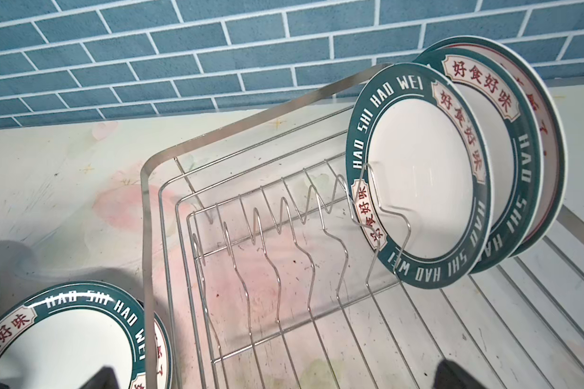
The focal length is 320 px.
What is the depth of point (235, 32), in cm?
47.9
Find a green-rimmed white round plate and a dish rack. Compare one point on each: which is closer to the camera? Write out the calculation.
Green-rimmed white round plate: pixel (417, 154), depth ~ 27.8 cm
Dish rack: pixel (310, 344), depth ~ 31.5 cm
Comparison: 27.8 < 31.5
Answer: green-rimmed white round plate
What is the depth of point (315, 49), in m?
0.484
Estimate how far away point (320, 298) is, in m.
0.339
